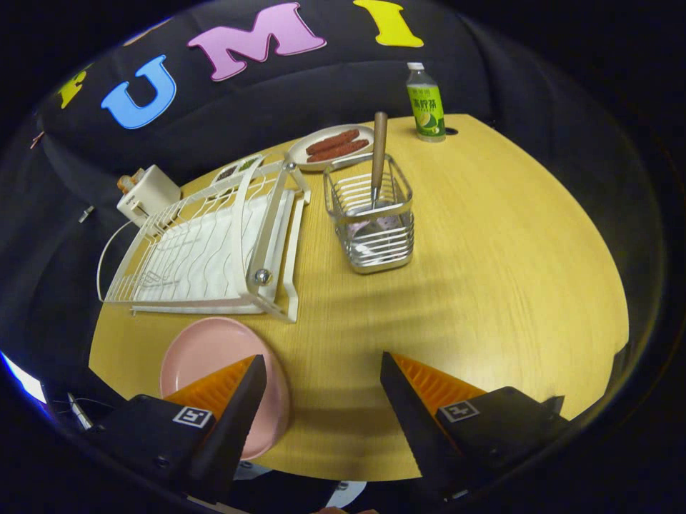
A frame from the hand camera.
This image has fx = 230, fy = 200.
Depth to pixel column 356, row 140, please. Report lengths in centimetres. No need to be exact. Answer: 41
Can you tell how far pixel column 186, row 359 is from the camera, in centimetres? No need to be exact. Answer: 23
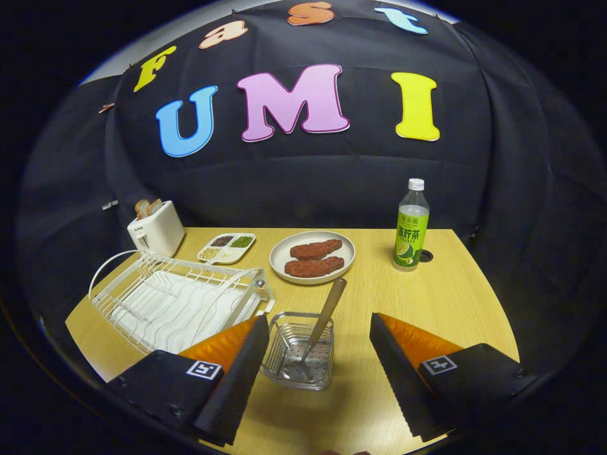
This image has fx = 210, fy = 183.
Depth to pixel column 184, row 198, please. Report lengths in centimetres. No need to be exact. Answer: 76
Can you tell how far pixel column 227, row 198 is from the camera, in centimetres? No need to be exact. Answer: 72
